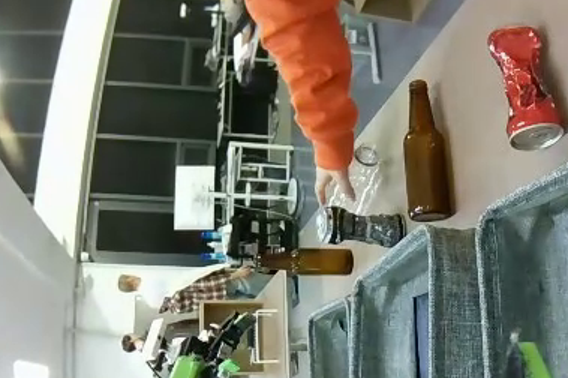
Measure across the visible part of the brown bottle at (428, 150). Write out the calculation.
Actual size ≈ 5.3 cm
Opposite edges: (403, 152), (443, 149)
Size in pixels = √((443 - 403)² + (152 - 149)²) = 40 px
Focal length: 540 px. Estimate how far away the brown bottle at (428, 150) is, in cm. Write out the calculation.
Distance from the camera = focal length · actual size / size in pixels = 540 · 5.3 / 40 = 71.5 cm
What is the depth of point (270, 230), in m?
4.461
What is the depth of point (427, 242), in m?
0.529
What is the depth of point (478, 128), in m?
0.628
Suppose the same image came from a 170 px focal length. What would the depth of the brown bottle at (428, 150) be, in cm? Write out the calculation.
Distance from the camera = focal length · actual size / size in pixels = 170 · 5.3 / 40 = 22.5 cm
